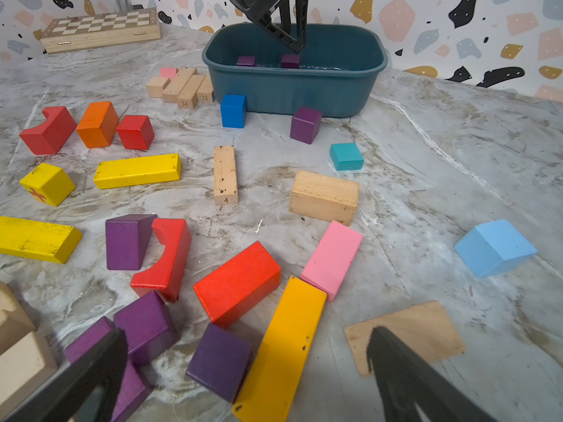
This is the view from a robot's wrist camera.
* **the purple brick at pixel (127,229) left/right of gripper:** Left.
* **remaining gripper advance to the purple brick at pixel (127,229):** 11.7 centimeters.
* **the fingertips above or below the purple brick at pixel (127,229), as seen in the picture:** Below.
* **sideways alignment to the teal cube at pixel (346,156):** Right: 10.6 centimeters.
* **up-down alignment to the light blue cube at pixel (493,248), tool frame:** Down: 2.5 centimeters.
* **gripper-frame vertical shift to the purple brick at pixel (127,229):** Down: 3.0 centimeters.
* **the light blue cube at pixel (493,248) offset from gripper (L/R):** Right: 18.1 centimeters.
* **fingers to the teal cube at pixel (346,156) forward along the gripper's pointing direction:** 20.7 centimeters.
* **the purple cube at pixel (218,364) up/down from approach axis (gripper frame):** Down: 5.9 centimeters.
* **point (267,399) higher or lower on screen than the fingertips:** Lower.
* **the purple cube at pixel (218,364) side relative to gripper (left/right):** Left.
